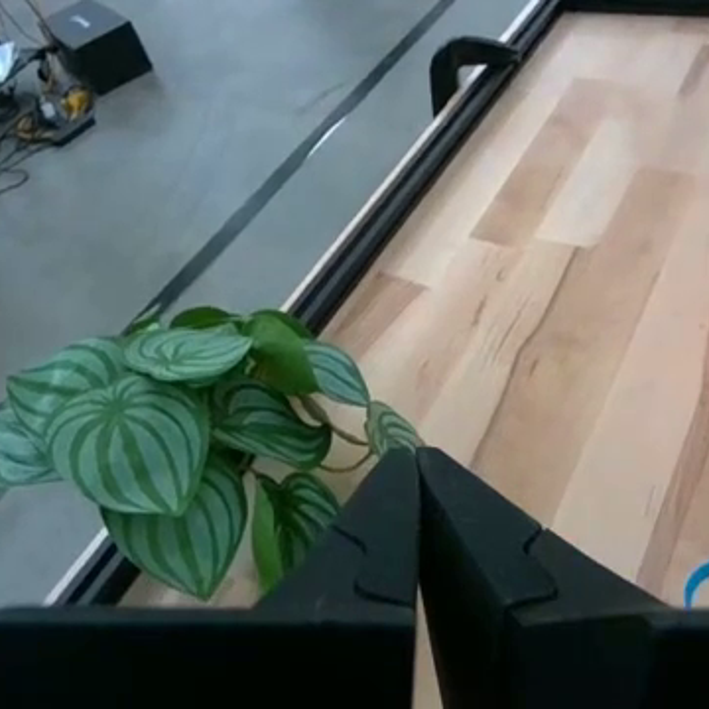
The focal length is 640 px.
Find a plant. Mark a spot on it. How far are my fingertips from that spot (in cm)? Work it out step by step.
Where the fingertips would meet: at (417, 472), depth ≈ 11.0 cm
Plant: at (144, 416), depth ≈ 23.3 cm
Forward = object depth − fingertip depth = 23.3 − 11.0 = 12.3 cm
Right of the fingertips ≈ -8.8 cm
Down from the fingertips ≈ 0.1 cm
Distance = √(forward² + right² + down²) = √(12.3² + (-8.8)² + 0.1²) = 15.1 cm
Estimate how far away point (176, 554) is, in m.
0.231
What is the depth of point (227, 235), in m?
1.950
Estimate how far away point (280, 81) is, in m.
2.503
